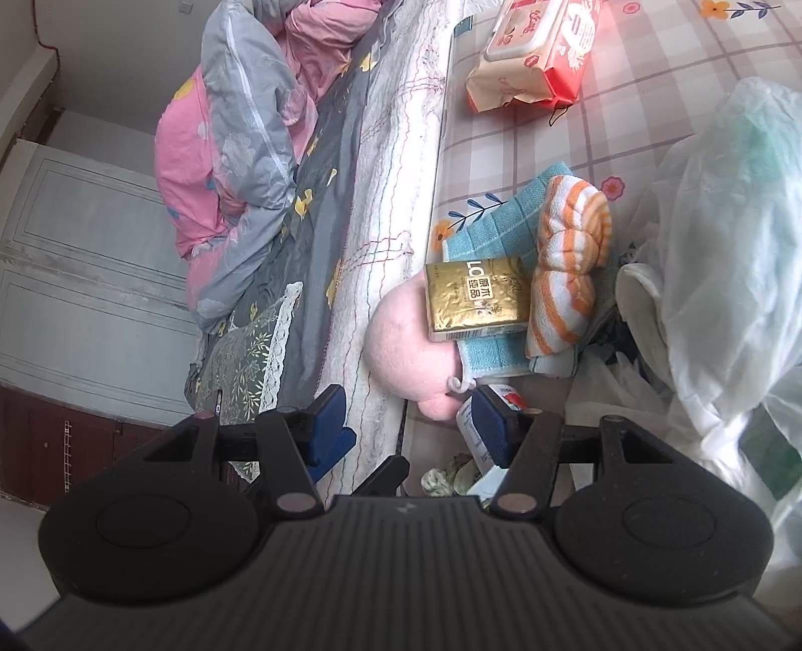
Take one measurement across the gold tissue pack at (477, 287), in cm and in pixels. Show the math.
Physical size ≈ 5.5 cm
Endpoints: (475, 261), (481, 336)
Size in the image = sqrt((481 - 475)^2 + (336 - 261)^2) = 75 px
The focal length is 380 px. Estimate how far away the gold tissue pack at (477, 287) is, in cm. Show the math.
Distance = focal length * physical size / size in the image = 380 * 5.5 / 75 = 27.9 cm
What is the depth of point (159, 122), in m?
0.823
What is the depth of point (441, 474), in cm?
28.0
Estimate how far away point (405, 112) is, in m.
0.415
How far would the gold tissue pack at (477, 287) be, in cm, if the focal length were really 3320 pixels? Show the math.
Distance = focal length * physical size / size in the image = 3320 * 5.5 / 75 = 243.5 cm
